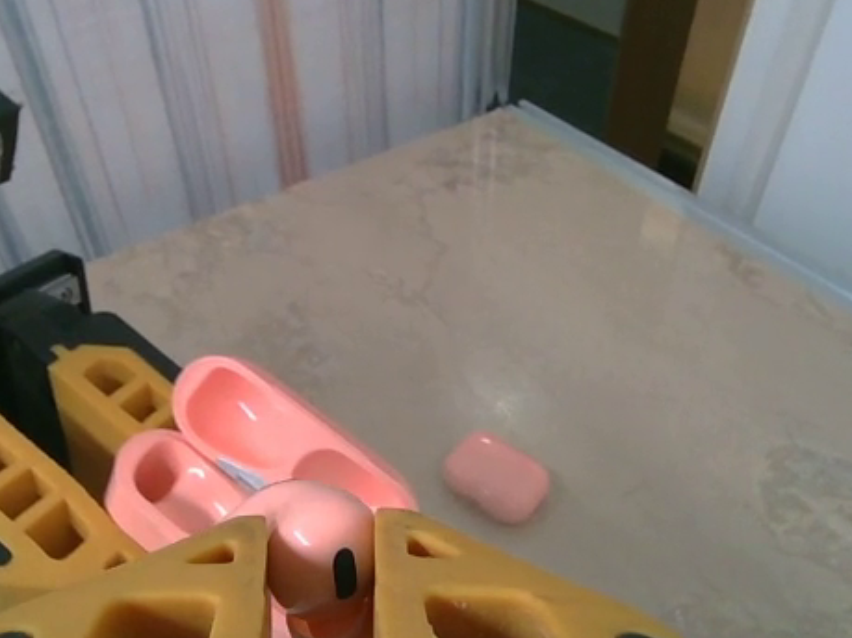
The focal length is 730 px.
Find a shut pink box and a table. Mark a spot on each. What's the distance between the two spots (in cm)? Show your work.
Shut pink box: pixel (496, 477), depth ≈ 43.7 cm
Table: pixel (620, 329), depth ≈ 54.5 cm
Difference across the image ≈ 14.5 cm
Depth difference = 54.5 - 43.7 = 10.8 cm
Distance = sqrt(difference across the image^2 + depth difference^2) = sqrt(14.5^2 + 10.8^2) = 18.1 cm
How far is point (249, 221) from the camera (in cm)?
69.3
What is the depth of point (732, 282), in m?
0.570
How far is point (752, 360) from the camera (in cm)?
51.0
